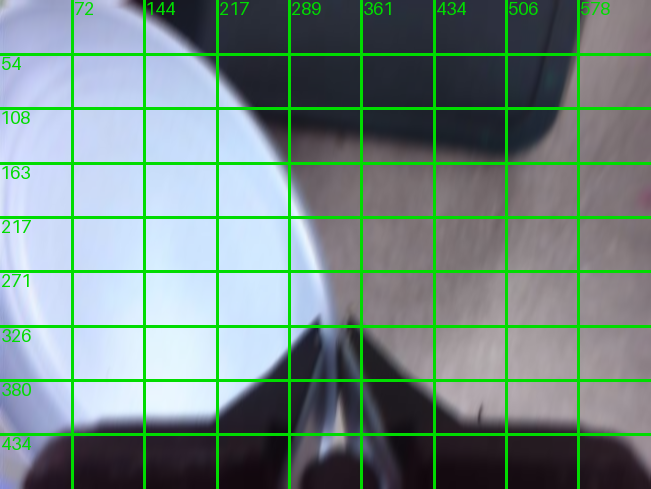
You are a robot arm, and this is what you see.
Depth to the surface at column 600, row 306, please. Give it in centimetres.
22.7cm
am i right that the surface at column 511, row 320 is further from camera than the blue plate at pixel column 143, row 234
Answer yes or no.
yes
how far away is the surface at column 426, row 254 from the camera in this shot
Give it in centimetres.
25.3cm
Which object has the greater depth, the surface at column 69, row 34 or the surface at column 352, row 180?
the surface at column 352, row 180
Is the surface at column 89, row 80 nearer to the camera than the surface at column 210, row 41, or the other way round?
the surface at column 89, row 80
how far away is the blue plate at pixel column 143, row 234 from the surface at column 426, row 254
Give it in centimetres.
14.6cm
